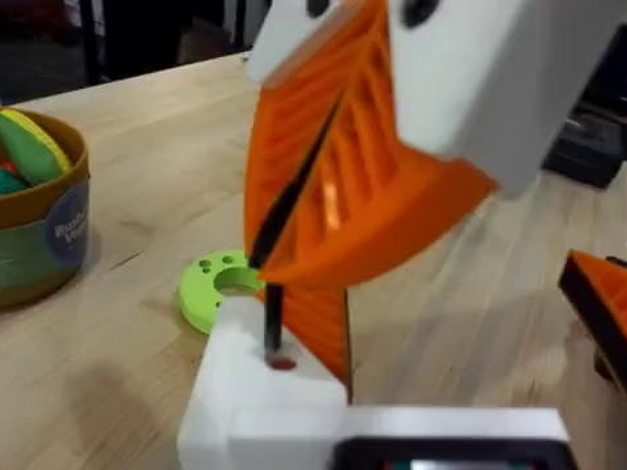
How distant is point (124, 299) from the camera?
36.9cm

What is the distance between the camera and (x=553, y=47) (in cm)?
10.1

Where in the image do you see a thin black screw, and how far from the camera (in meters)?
(277, 313), 0.111 meters

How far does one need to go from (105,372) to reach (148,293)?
0.251ft

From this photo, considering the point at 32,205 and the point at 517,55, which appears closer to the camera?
the point at 517,55

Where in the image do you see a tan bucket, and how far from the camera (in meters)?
(8, 248), 0.309 meters

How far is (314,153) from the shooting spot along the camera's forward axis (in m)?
0.141

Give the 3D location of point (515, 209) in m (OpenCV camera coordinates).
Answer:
(0.257, -0.032, 0.590)

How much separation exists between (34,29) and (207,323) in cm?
343.1

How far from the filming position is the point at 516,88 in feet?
0.326

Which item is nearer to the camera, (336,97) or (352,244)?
(352,244)

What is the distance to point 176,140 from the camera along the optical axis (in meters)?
0.593

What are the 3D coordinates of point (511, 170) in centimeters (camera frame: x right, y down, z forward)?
(4.7, -1.5, 11.1)

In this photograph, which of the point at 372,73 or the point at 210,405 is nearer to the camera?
the point at 210,405

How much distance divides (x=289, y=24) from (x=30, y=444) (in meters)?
0.263

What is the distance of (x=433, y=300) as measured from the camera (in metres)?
0.422

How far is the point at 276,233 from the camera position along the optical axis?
144 millimetres

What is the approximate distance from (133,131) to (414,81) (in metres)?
0.552

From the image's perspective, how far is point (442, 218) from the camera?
0.118 metres
